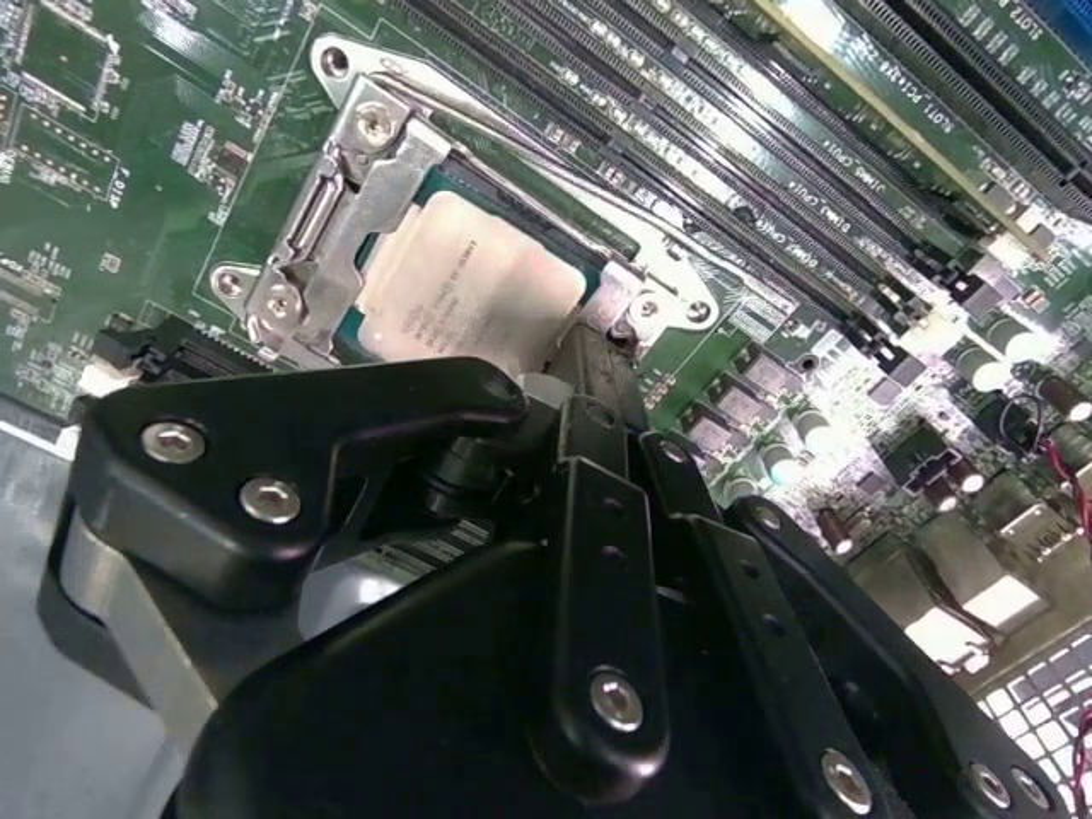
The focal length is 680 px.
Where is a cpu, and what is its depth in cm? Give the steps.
Pixel: (478, 282)
Endpoints: (376, 250), (548, 352)
Size in pixels = sqrt((548 - 376)^2 + (352 - 250)^2) = 200 px
Real size ≈ 4.4 cm
Depth = focal length * real size / size in pixels = 680 * 4.4 / 200 = 15.0 cm
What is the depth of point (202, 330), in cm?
16.5
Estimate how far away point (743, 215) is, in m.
0.15
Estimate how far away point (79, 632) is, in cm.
7.6
